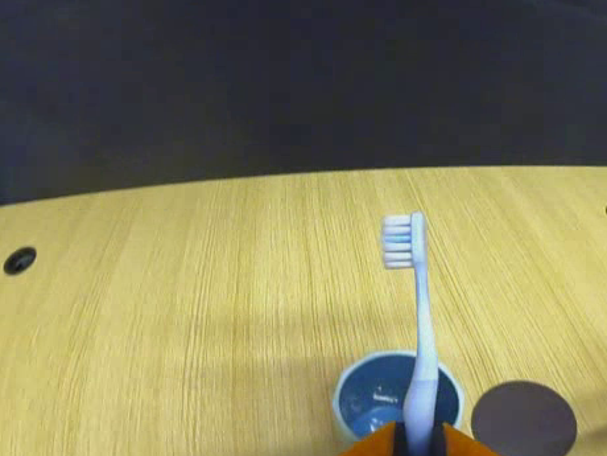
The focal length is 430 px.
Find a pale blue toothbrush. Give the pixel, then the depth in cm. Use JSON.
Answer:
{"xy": [426, 365], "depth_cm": 14.6}

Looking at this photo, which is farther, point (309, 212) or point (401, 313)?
point (309, 212)

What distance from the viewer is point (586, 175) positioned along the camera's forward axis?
1.842 ft

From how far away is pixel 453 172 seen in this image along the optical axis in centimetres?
57.4

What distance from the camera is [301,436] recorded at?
0.995ft

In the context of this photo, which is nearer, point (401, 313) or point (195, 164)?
point (401, 313)

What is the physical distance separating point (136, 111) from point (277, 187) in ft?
0.73

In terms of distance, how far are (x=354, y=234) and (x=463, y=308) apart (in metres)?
0.16

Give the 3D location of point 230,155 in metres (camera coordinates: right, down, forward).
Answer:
(-0.100, -0.108, 0.549)

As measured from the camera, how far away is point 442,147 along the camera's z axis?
54.1cm

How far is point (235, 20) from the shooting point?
412mm

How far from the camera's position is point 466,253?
450mm

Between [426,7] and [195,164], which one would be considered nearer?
[426,7]

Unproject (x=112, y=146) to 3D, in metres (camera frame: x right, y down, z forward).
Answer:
(-0.265, -0.124, 0.525)

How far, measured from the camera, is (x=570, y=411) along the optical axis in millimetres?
283

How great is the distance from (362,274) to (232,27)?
1.115 feet

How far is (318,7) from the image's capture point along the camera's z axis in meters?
0.40

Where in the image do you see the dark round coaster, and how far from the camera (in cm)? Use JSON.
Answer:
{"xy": [524, 424], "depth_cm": 28.3}

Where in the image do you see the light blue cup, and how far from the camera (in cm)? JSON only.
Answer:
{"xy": [380, 394], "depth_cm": 27.2}

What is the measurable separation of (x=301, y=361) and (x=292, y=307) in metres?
0.07
